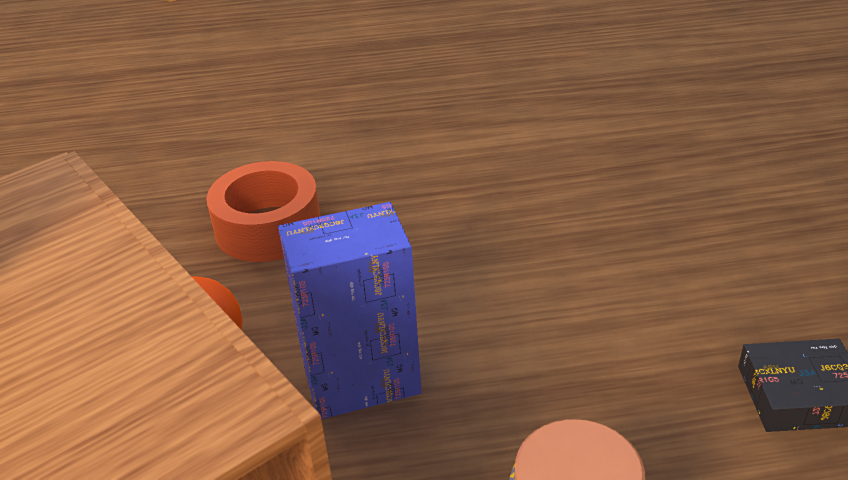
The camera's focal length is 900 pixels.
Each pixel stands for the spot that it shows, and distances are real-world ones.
Q1. Distance, the spot at <25, 314> to the spot at <389, 374>?
A1. Measured point to point, the spot at <25, 314> and the spot at <389, 374> are 0.341 metres apart.

Q2. Could you estimate how far the spot at <360, 291> is from the camera?
A2. In camera coordinates, the spot at <360, 291> has a depth of 0.676 metres.

Q3. For this photo, is the spot at <25, 314> or the box seen at <797, 383> closer to the camera?
A3. Of the two, the spot at <25, 314> and the box seen at <797, 383>, the one nearest the camera is the spot at <25, 314>.

Q4. Find the real distance, not the image one, between the box seen at <797, 383> and the spot at <846, 413>.
A4. The real-world distance between the box seen at <797, 383> and the spot at <846, 413> is approximately 0.042 metres.

Q5. Seen from the camera, which is farther off, the spot at <809, 316> or the spot at <12, 163>?
A5. Out of the spot at <809, 316> and the spot at <12, 163>, the one further from the camera is the spot at <12, 163>.

Q6. How far away does the spot at <846, 413> sit from the point where this was shot?
A6. From where the picture was taken, the spot at <846, 413> is about 0.706 metres away.

